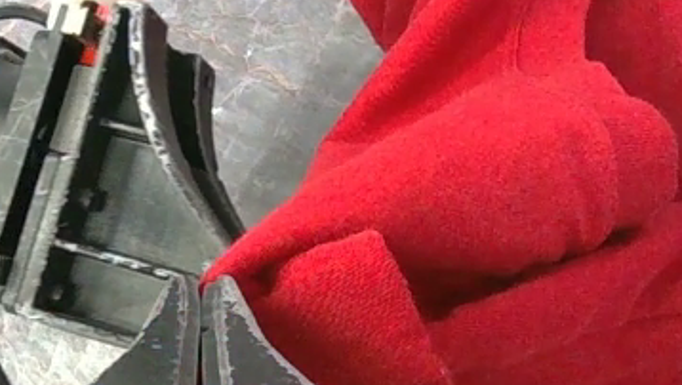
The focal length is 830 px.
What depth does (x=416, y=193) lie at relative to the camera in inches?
7.10

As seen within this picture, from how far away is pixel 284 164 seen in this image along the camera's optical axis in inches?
14.29

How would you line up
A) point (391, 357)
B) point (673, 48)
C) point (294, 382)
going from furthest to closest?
point (673, 48) > point (391, 357) > point (294, 382)

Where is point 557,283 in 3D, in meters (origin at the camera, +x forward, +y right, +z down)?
(0.209, 0.051, 0.022)

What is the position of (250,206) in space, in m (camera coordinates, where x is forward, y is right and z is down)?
(0.361, -0.041, 0.006)

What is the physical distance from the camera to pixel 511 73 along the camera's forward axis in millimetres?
253

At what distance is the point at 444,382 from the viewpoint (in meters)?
0.17

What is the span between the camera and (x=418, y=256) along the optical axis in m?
0.18

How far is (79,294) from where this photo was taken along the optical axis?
23.7cm

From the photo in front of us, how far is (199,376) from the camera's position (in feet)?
0.33

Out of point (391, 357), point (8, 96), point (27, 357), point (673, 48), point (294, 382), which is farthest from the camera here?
point (27, 357)

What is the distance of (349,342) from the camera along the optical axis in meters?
0.16

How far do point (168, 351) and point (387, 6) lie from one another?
25.8 centimetres

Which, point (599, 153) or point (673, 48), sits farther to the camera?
point (673, 48)

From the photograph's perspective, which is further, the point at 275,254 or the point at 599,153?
the point at 599,153

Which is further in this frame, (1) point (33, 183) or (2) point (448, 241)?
(1) point (33, 183)

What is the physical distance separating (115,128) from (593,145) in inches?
5.13

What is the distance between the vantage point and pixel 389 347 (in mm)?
159

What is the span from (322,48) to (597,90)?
18.0cm

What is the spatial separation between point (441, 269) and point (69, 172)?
111 mm

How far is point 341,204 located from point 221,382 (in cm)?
8.1

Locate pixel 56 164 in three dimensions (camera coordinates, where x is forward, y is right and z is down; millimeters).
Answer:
(233, -84, -8)

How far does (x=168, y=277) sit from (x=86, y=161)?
0.04 metres
